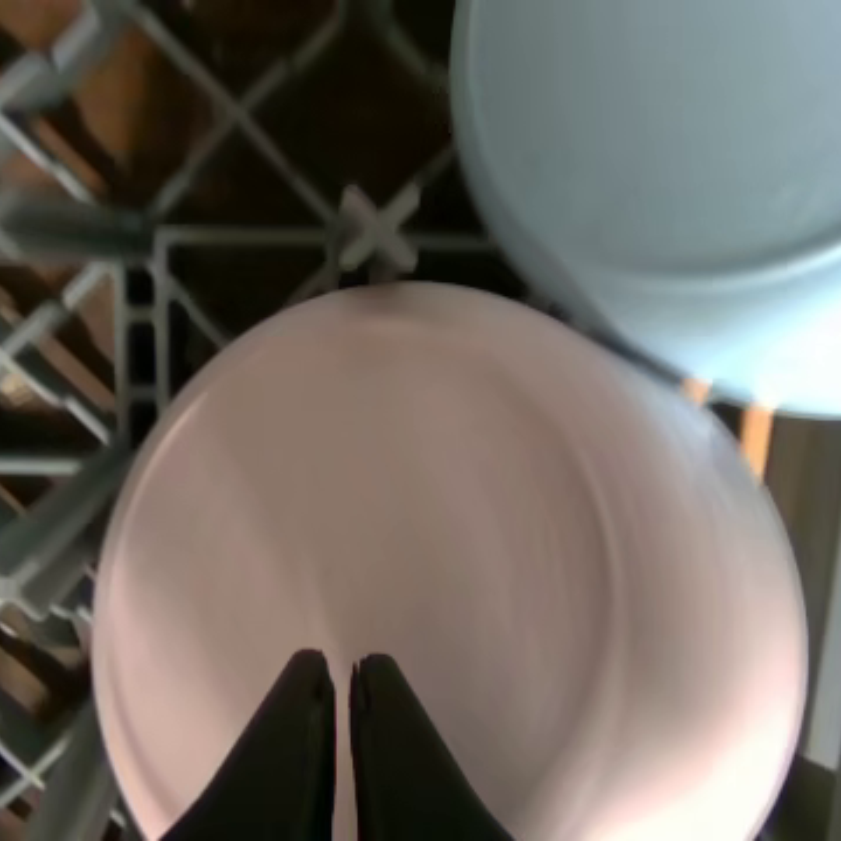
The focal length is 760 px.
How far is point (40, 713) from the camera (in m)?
0.205
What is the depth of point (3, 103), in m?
0.163
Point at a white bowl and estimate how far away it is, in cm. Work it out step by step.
Location: (428, 491)
Opposite edges: (104, 558), (793, 566)
Span in the image = sqrt((793 - 104)^2 + (566 - 558)^2) = 689 px
Physical span ≈ 10.5 cm
Distance from the camera = focal length * physical span / span in the image = 760 * 10.5 / 689 = 11.6 cm
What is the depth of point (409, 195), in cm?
17.5
